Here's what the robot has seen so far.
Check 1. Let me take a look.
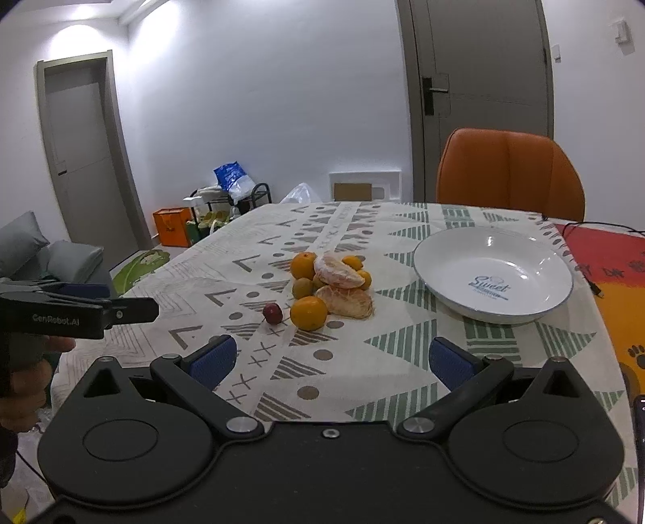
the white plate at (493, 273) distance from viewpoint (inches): 14.2
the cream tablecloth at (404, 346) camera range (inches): 11.1
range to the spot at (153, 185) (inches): 96.4
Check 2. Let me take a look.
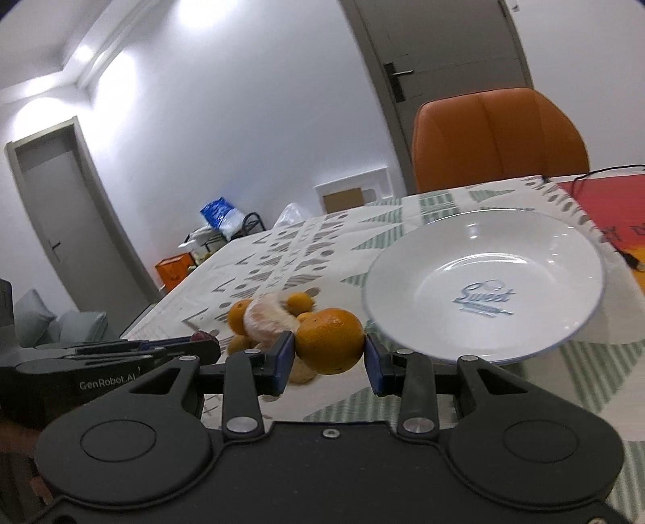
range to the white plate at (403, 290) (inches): 10.6
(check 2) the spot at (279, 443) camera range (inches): 2.0
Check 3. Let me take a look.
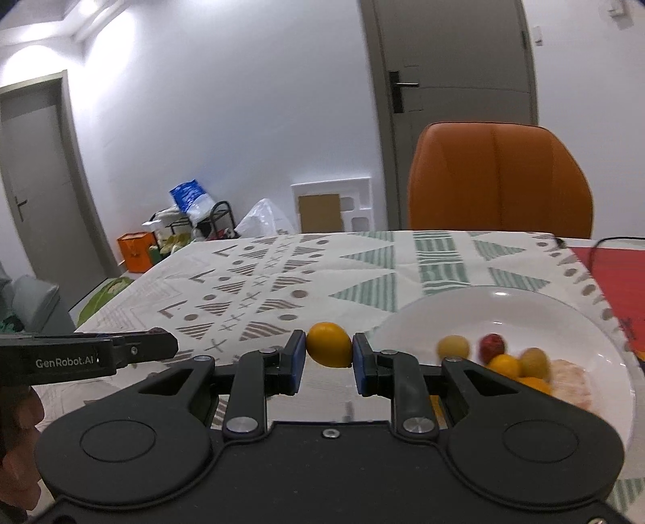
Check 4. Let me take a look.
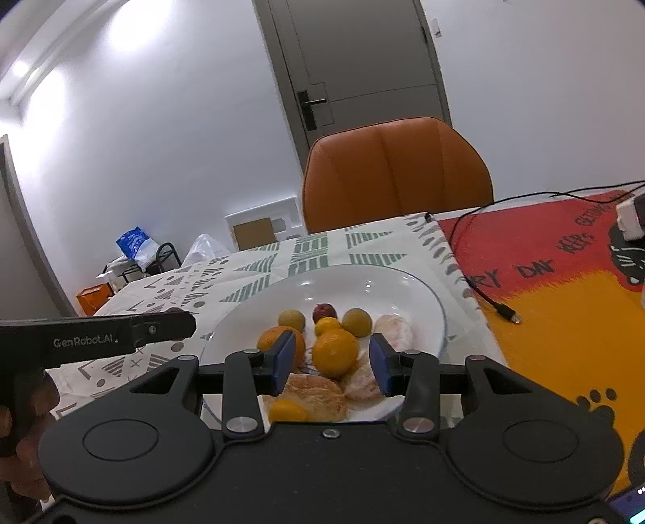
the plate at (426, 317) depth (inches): 8.9
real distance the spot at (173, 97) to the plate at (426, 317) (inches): 75.1
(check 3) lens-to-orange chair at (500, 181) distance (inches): 24.3
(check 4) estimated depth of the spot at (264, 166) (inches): 64.8
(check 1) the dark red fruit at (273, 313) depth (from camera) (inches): 12.9
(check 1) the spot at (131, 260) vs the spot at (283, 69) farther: spot at (131, 260)
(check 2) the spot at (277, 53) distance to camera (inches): 56.5
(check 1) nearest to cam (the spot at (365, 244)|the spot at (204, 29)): spot at (365, 244)
